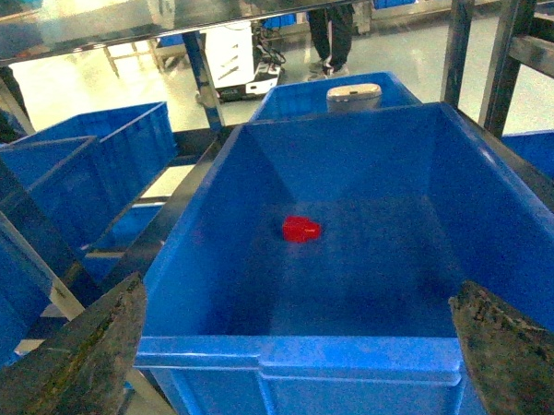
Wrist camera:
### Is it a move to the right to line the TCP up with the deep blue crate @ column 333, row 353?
yep

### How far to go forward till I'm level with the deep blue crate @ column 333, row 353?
3.0 in

